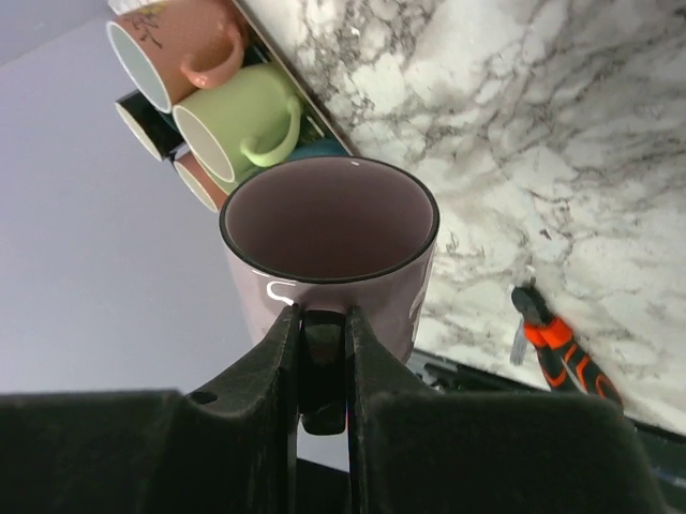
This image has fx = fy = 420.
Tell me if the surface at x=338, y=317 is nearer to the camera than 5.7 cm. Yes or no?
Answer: No.
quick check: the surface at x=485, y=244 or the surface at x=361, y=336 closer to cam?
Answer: The surface at x=361, y=336.
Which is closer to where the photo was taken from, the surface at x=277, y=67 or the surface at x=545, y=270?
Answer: The surface at x=545, y=270.
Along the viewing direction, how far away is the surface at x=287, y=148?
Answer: 35.9 cm.
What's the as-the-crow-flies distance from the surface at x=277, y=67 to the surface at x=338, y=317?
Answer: 32.2 cm.
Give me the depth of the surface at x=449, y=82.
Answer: 26.6 cm.
